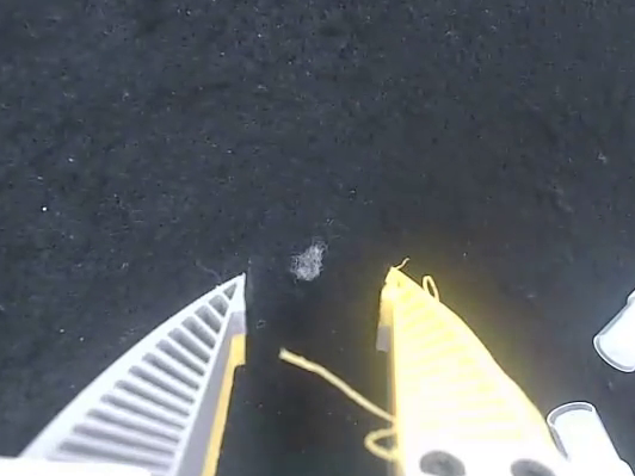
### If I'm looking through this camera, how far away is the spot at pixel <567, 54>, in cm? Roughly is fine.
21

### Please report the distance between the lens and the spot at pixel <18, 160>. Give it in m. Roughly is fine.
0.15

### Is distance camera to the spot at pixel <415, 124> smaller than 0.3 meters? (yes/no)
yes

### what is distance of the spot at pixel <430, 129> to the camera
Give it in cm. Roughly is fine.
19

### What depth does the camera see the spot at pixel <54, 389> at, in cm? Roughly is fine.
15

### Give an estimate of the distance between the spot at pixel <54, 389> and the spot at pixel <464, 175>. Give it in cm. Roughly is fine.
15

